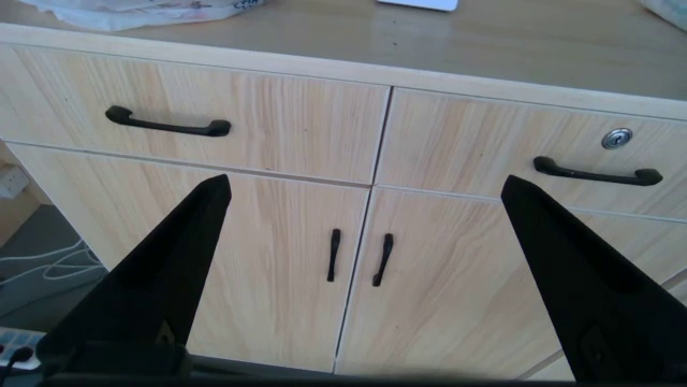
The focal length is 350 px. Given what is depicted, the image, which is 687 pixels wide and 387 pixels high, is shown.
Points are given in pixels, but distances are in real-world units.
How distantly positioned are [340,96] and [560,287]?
10.39 inches

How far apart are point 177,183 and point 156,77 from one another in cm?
14.4

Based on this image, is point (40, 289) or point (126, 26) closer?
point (126, 26)

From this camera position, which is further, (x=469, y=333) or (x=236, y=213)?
(x=469, y=333)

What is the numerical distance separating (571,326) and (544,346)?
0.756 m

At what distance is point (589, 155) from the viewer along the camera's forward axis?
355mm

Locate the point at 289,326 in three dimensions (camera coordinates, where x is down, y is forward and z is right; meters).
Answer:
(0.255, 0.735, -0.115)

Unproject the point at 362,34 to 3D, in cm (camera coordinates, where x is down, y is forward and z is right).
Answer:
(-15.7, 33.4, 1.6)

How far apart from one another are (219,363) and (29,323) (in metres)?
0.617

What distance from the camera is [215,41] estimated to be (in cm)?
30.7

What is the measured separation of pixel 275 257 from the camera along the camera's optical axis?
0.538 metres

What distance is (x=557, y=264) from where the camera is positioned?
0.316ft

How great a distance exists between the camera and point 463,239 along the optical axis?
470 millimetres

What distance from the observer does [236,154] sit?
15.25 inches

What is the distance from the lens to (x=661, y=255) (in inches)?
18.65

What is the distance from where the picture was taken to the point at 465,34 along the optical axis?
352 mm

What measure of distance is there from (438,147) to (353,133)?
8.6 cm

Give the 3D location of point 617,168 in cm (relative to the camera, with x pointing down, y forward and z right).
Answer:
(-3.5, 36.6, 27.9)

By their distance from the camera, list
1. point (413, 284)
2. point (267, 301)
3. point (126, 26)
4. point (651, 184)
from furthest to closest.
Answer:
point (267, 301), point (413, 284), point (651, 184), point (126, 26)

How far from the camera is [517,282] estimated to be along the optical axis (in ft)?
1.781

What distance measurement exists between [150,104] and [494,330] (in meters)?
0.667

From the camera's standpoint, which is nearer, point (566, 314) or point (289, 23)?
point (566, 314)

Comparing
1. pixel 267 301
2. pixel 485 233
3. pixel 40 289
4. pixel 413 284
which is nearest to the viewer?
pixel 485 233
